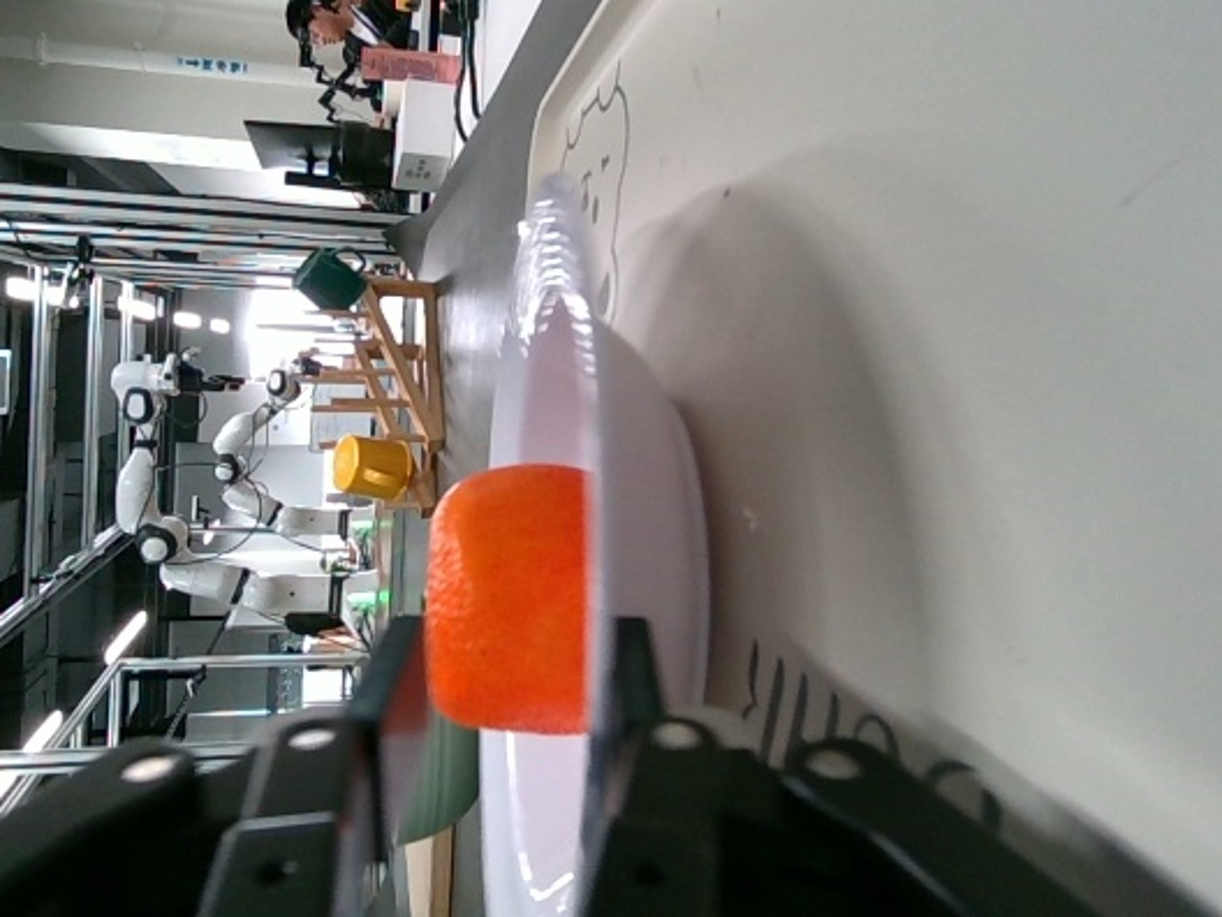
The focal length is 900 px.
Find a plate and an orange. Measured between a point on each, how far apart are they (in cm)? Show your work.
Plate: at (646, 575), depth ≈ 17.7 cm
Orange: at (508, 533), depth ≈ 19.6 cm
Difference in the image plane ≈ 2.9 cm
Depth difference = 19.6 - 17.7 = 1.9 cm
Distance = √(difference in the image plane² + depth difference²) = √(2.9² + 1.9²) = 3.5 cm
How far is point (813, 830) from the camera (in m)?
0.102
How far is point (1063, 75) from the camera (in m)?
0.112
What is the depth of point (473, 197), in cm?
73.7
